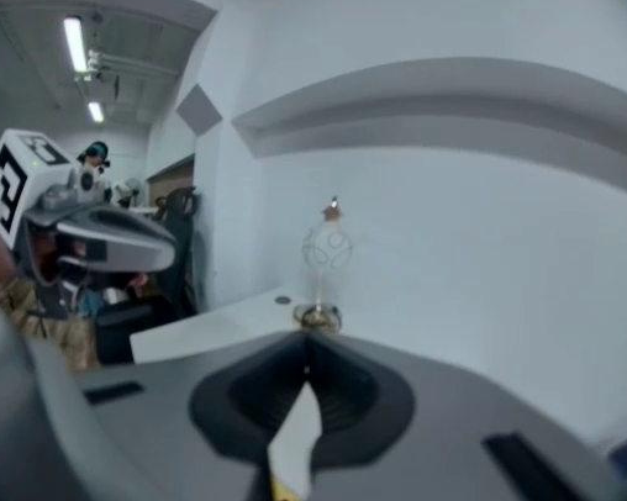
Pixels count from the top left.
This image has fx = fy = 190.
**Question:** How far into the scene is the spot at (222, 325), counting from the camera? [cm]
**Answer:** It's about 51 centimetres away.

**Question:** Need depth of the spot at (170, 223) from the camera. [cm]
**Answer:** Maybe 88 centimetres.

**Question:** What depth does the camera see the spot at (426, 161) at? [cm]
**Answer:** Around 41 centimetres.

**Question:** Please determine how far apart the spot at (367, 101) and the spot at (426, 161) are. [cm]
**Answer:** My estimate is 26 centimetres.

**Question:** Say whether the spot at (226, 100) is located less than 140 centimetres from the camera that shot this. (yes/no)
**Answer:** Yes

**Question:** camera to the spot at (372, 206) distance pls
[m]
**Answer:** Maybe 0.53 metres.

